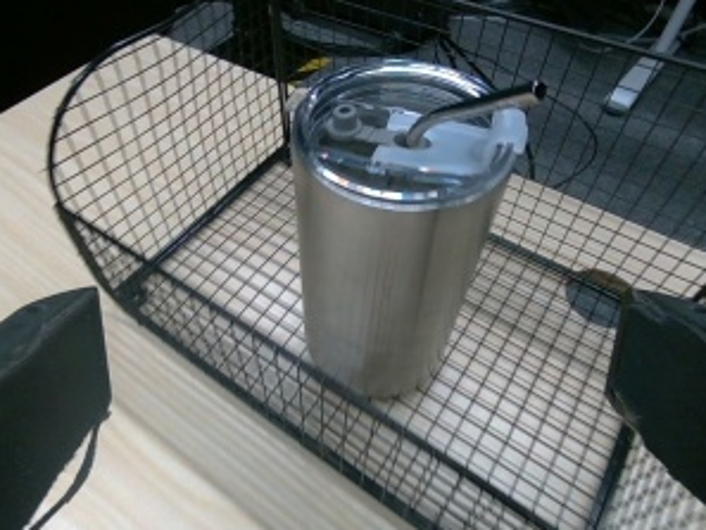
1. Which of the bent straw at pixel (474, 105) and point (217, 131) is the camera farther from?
point (217, 131)
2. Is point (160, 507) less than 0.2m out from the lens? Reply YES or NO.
NO
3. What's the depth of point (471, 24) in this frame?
1.85m
